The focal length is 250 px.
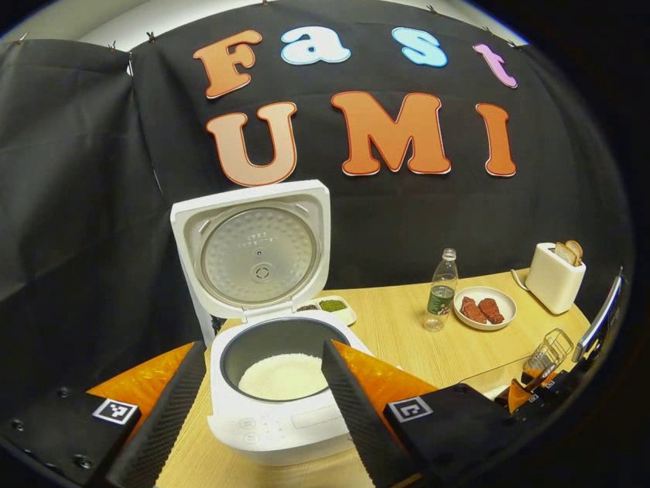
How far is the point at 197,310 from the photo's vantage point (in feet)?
3.432

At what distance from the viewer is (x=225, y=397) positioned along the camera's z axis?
249 millimetres

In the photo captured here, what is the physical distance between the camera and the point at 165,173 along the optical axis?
808 mm

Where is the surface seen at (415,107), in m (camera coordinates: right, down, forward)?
(0.303, -0.451, 0.606)

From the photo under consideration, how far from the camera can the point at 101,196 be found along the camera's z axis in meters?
0.524

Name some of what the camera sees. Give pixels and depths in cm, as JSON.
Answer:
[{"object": "white rice cooker", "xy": [279, 421], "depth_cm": 19.2}]

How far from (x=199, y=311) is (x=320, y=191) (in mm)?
1036

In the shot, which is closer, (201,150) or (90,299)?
(90,299)

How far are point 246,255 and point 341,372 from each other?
0.992 ft

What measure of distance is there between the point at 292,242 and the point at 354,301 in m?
0.417

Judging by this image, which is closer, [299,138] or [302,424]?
[302,424]

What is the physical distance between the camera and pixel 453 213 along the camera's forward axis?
69.1 centimetres

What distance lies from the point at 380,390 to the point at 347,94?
2.589ft

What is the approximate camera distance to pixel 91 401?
4.0 cm

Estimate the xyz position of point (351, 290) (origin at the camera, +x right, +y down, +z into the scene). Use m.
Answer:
(0.092, 0.169, 0.802)

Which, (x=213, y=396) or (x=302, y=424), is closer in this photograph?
(x=302, y=424)

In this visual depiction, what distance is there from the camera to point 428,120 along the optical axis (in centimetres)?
61.4

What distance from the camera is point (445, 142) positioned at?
626 mm
